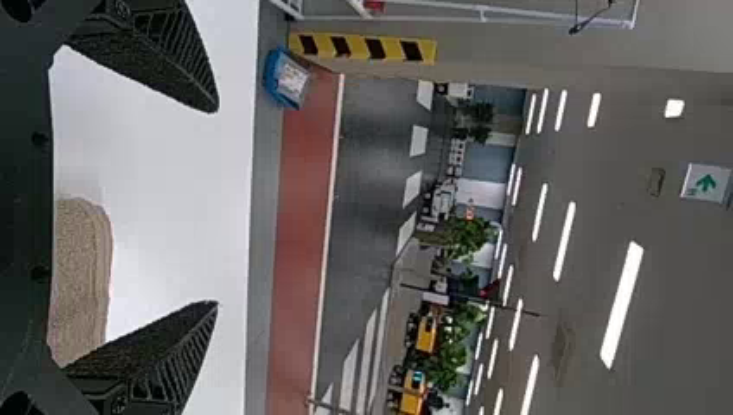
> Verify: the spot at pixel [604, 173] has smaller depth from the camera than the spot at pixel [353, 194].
No.
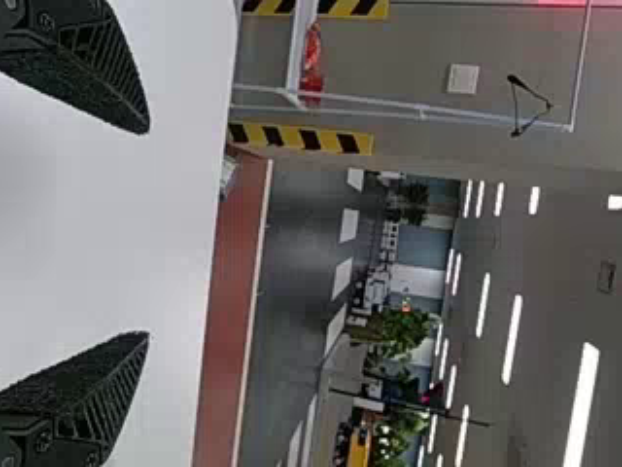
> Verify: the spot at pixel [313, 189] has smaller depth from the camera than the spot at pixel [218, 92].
No.
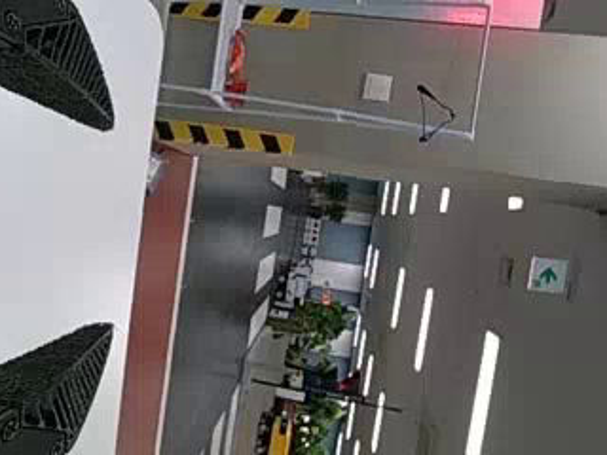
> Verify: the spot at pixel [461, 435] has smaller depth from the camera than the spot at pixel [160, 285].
No.
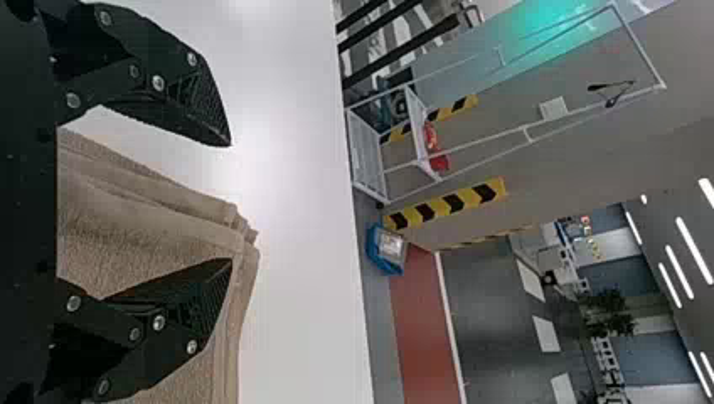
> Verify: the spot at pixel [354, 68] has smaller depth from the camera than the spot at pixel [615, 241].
Yes.
